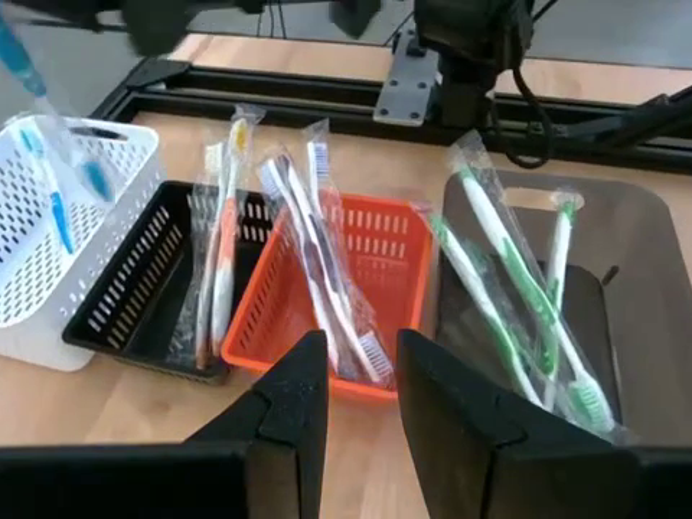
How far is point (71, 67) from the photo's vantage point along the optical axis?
2257 millimetres

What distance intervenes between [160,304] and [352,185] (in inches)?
7.98

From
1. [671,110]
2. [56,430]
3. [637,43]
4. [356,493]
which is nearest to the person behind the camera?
[356,493]

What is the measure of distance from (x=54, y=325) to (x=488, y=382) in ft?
0.959

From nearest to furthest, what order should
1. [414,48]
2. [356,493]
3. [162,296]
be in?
[356,493] < [162,296] < [414,48]

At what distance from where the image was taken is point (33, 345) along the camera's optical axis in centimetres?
28.9

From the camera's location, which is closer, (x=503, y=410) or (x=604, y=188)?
(x=503, y=410)

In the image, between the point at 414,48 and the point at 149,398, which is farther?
the point at 414,48

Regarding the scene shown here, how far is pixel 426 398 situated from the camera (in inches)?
3.29

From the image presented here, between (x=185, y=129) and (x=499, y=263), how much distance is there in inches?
14.47

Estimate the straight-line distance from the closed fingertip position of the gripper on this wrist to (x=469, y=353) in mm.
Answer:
240

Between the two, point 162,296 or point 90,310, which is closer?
point 90,310

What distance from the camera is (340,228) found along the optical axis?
34.6 centimetres

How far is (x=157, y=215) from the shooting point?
0.365 meters

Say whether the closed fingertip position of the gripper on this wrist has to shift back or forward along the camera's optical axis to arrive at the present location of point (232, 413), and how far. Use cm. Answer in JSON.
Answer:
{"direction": "back", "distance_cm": 4.4}

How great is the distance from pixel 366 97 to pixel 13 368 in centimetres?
41.3

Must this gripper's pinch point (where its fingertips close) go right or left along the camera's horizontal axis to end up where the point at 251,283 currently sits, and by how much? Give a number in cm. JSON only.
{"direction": "left", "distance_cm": 6.5}

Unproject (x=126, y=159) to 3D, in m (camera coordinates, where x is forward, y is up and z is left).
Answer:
(0.393, 0.087, 0.191)

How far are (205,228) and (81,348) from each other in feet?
0.395

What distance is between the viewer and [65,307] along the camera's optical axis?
288mm

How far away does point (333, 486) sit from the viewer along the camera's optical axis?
0.281m

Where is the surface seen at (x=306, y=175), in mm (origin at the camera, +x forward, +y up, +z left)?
(349, 63, 30)

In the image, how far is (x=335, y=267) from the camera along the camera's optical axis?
320 millimetres

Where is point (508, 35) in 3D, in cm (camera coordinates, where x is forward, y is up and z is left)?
(38.1, 17.9, -12.9)

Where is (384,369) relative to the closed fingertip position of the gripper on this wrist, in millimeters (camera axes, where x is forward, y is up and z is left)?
(184, -49, -21)

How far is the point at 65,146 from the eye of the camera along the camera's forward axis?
39.8 centimetres

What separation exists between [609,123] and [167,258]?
40.1cm
